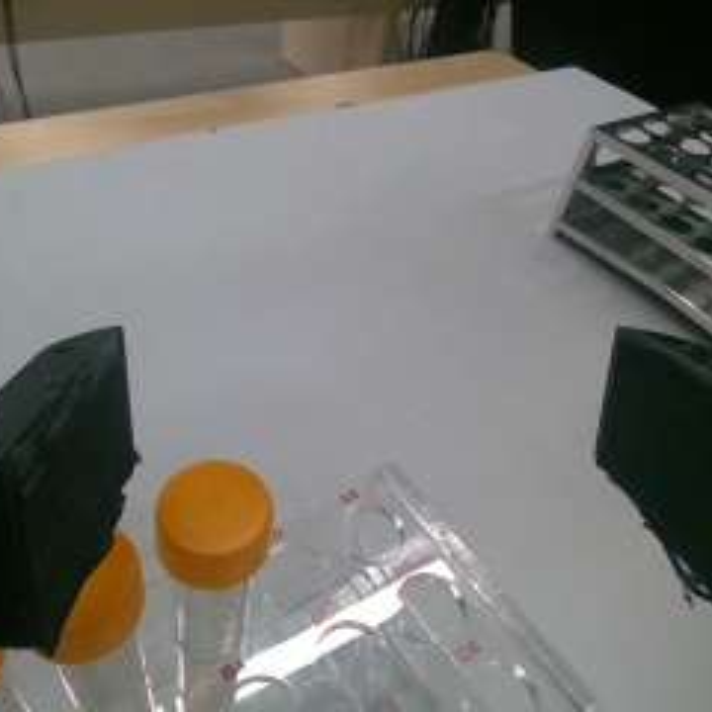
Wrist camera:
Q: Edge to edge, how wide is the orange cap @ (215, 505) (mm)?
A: 19 mm
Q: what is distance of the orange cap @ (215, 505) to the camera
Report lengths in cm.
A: 11.4 cm
